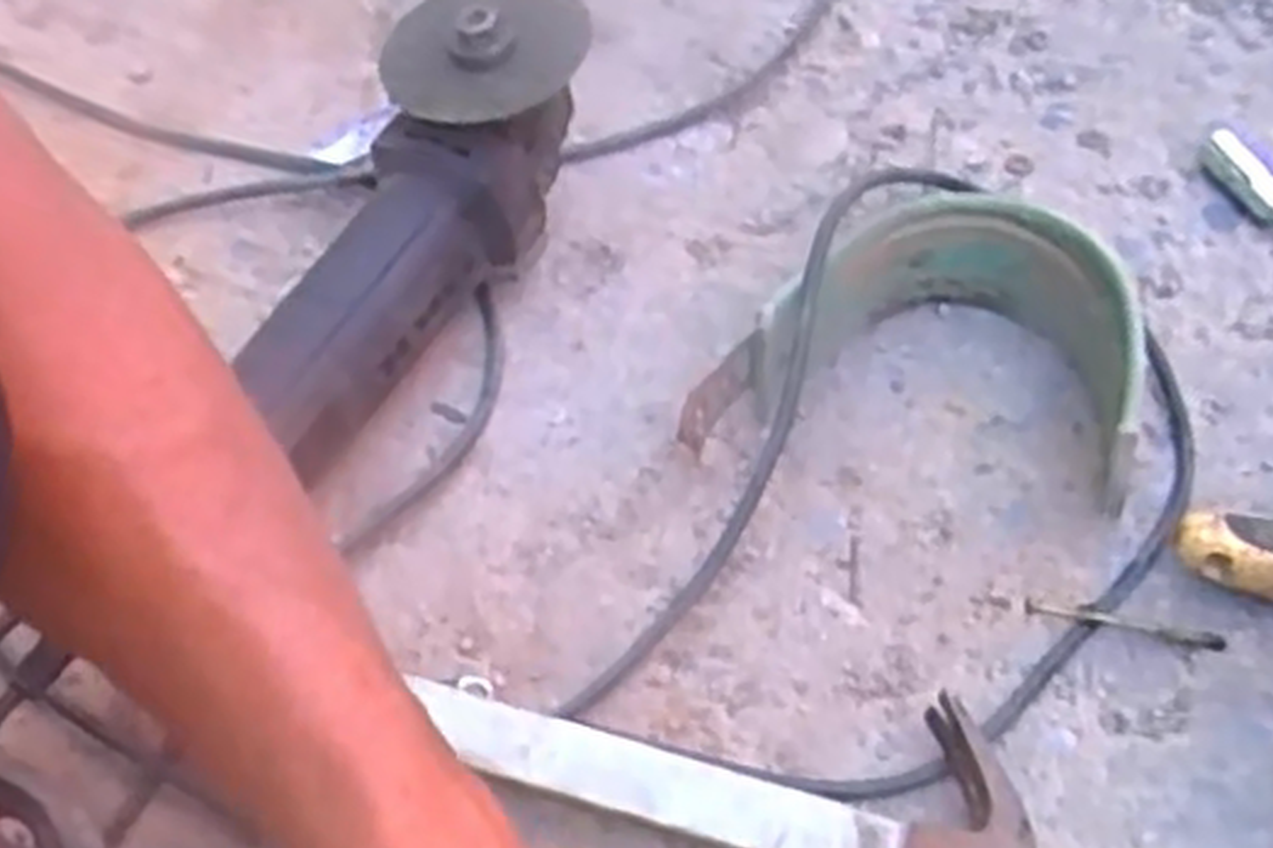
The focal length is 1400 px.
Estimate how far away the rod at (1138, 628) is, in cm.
55.7
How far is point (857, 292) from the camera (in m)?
0.564
